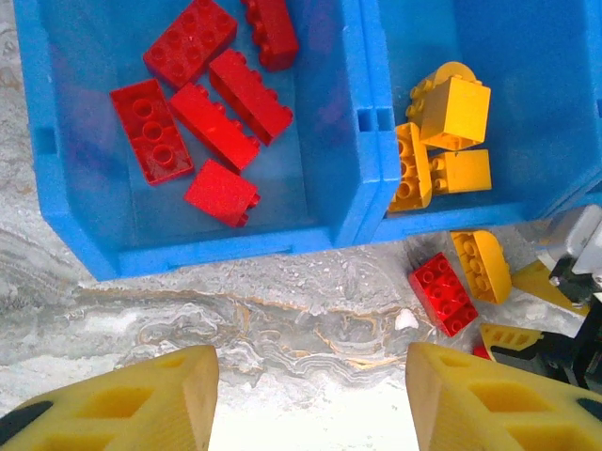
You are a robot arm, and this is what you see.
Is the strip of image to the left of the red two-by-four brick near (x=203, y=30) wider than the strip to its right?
no
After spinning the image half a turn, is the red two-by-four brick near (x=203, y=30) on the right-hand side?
yes
